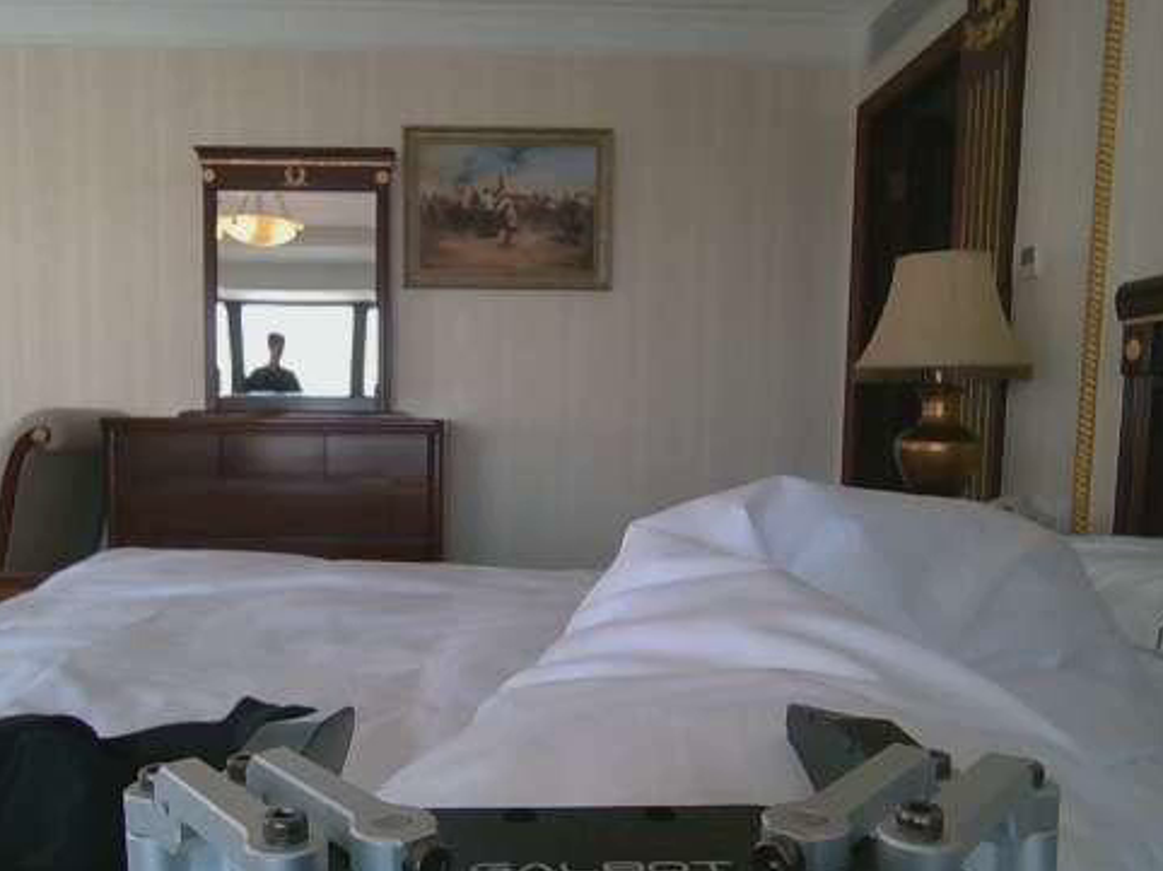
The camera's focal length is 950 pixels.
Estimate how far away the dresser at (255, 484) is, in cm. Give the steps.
Physical span ≈ 111.1 cm
Opposite edges: (108, 481), (441, 488)
Apparent span = √((441 − 108)² + (488 − 481)²) = 333 px
Depth = focal length × physical span / apparent span = 950 × 111.1 / 333 = 317.0 cm
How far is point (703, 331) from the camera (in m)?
3.65
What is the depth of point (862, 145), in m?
3.49
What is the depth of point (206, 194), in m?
3.48
